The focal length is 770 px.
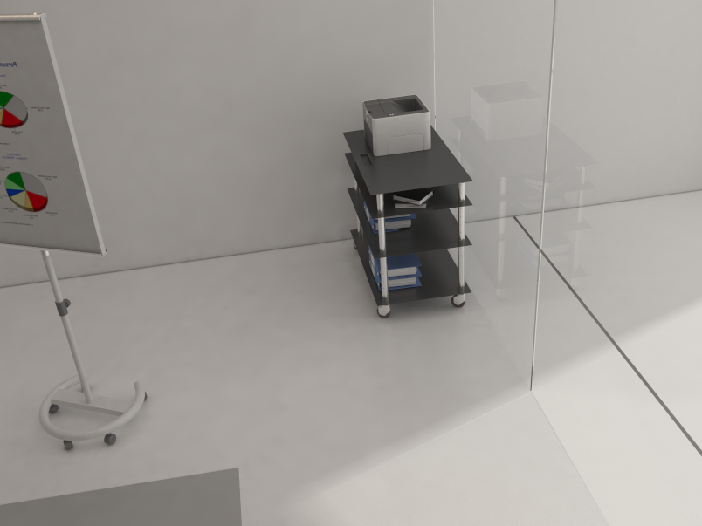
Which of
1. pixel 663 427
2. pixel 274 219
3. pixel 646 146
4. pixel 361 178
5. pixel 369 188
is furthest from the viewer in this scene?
pixel 274 219

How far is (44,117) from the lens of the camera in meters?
3.13

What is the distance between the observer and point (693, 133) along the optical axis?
224cm

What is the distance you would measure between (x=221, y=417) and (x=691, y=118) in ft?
8.80

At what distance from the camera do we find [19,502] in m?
3.55

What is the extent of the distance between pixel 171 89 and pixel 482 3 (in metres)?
2.02

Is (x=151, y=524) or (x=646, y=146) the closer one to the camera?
(x=646, y=146)

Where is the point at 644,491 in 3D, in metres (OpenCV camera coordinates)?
(1.07, 0.83, 2.88)

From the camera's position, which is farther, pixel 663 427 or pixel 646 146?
pixel 663 427

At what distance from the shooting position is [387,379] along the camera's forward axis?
4168mm

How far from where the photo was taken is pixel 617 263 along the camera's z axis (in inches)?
111

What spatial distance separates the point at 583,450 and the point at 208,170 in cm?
297

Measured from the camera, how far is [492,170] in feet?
13.5

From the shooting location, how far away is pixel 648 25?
2.39m

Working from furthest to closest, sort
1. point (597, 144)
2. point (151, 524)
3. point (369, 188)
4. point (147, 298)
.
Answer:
point (147, 298) → point (369, 188) → point (151, 524) → point (597, 144)

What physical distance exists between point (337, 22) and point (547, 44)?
1.95 m

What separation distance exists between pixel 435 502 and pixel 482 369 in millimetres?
967

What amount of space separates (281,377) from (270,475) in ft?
2.39

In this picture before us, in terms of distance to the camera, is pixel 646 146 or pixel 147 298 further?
pixel 147 298

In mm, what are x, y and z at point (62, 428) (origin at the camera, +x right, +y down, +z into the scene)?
(-1506, 866, 3981)

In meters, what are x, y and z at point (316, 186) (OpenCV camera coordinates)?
(-0.24, -0.53, 5.31)

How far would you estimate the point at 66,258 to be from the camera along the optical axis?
527 centimetres

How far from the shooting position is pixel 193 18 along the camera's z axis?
463 centimetres
